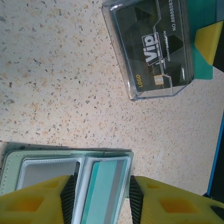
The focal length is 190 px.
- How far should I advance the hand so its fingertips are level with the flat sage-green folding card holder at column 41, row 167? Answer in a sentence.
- The forward distance from the fingertips along the approach axis to the flat sage-green folding card holder at column 41, row 167 is 4.5 cm.
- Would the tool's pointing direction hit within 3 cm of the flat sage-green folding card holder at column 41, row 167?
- No.
